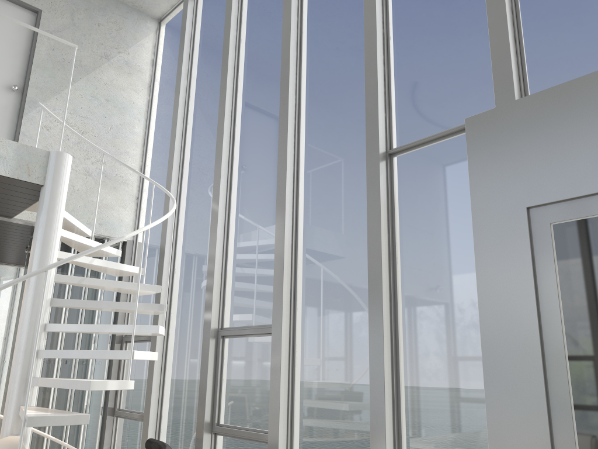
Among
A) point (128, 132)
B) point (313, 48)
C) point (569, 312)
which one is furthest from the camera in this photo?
point (128, 132)

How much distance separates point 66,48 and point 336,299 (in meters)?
4.49

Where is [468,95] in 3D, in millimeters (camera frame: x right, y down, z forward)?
(1020, -780, 3123)

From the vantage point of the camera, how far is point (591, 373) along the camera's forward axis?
2268 millimetres

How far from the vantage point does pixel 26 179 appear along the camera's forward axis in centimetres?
414

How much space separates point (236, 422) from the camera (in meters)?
4.08

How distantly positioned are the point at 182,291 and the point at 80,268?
1440mm

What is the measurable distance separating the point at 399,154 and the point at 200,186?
8.07 ft

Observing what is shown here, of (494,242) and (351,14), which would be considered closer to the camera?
(494,242)

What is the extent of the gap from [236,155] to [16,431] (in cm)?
282

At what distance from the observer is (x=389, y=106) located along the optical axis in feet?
11.7

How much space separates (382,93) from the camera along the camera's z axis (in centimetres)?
355

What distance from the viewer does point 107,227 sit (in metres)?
5.84

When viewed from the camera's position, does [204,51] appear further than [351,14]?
Yes

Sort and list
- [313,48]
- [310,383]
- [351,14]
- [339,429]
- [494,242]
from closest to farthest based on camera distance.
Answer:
[494,242] < [339,429] < [310,383] < [351,14] < [313,48]

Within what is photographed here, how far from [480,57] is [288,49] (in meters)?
1.79

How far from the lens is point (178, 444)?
460cm

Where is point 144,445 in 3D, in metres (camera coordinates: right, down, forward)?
(-1.43, 2.04, 4.79)

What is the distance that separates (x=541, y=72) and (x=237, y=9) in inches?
136

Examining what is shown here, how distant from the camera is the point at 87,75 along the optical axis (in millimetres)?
6009

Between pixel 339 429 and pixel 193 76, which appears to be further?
pixel 193 76

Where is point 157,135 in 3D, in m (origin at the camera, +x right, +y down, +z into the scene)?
(-1.70, -1.07, 6.22)

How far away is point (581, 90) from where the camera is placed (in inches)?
99.1
